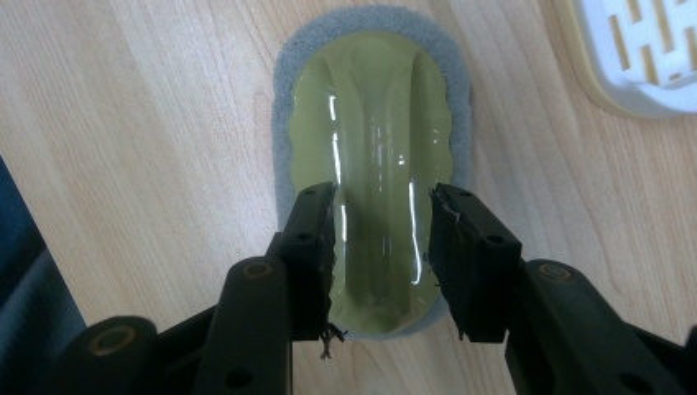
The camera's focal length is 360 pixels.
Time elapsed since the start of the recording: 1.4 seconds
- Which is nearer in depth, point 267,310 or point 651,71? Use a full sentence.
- The nearer to the camera, of point 267,310 and point 651,71, is point 267,310.
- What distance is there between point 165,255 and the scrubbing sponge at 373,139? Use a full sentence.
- The distance of point 165,255 from the scrubbing sponge at 373,139 is about 12.2 cm.
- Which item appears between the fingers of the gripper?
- A sponge with a green handle
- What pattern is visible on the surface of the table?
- Light wood grain
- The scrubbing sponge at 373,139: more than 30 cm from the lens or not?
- No
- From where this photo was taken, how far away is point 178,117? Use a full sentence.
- Point 178,117 appears at a camera distance of 16.2 cm.
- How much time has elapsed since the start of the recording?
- 1.4 seconds
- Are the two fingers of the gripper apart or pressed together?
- The two fingers of the gripper are apart.
